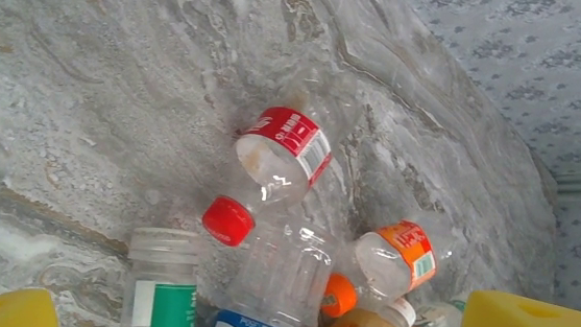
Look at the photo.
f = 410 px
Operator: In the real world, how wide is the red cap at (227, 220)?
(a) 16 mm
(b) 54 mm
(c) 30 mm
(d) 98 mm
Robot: (c)
